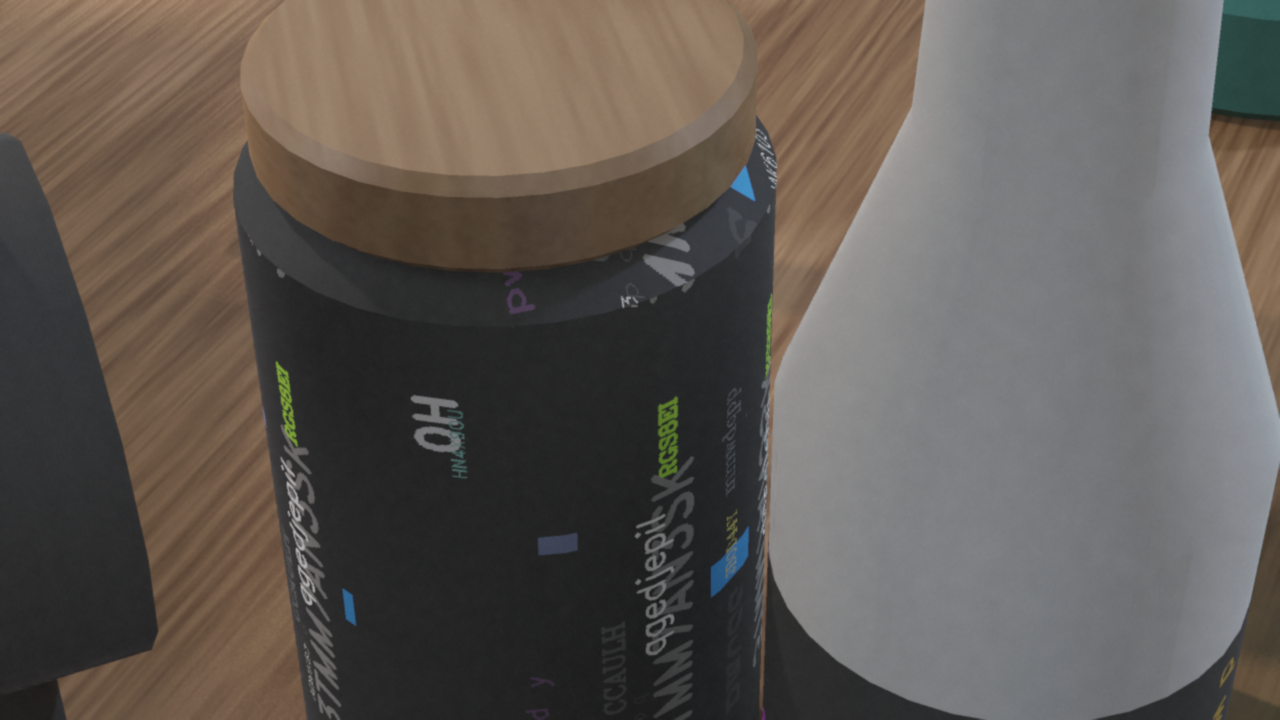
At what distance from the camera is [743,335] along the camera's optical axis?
0.320 m

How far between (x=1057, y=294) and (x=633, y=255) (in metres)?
0.077

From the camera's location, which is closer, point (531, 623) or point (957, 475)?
point (957, 475)

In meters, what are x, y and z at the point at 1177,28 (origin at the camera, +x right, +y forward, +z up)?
(0.053, 0.225, 0.033)

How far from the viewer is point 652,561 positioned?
1.076 feet

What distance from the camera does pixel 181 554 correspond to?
17.93 inches

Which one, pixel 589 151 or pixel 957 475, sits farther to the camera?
pixel 589 151

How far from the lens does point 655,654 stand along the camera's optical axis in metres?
0.340

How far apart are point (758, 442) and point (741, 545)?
1.7 centimetres

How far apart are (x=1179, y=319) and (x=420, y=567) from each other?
0.412 feet

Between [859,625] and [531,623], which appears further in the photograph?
[531,623]

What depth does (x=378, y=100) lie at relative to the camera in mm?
302

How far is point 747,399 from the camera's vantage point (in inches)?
12.96

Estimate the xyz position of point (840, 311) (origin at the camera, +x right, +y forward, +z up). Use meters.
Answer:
(0.023, 0.256, 0.005)

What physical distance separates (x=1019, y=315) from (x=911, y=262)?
1.4 centimetres

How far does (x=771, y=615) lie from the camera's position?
0.285 metres

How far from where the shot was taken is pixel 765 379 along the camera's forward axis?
33.8 cm
